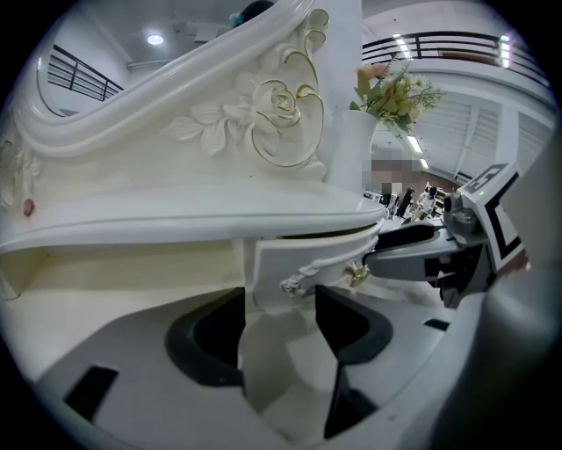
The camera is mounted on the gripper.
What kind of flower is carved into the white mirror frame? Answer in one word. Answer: Rose
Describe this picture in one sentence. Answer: A robot gripper is in front of an ornate white dressing table with a mirror, a drawer and a vase of flowers, while another gripper is by the drawer.
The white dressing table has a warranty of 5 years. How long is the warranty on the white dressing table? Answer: 5 years
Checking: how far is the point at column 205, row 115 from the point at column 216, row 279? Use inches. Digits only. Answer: 7.2
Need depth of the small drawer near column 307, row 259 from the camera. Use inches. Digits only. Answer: 3.3
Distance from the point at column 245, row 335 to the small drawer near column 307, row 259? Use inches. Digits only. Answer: 3.1
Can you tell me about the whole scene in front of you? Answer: You are facing a white vanity table with carved floral decoration and a mirror above it. A white vase of flowers stands on the right side of the tabletop, and a second gripper is near the drawer on the right. Behind it is a large, bright indoor space with ceiling lights and an upper level with dark railings.
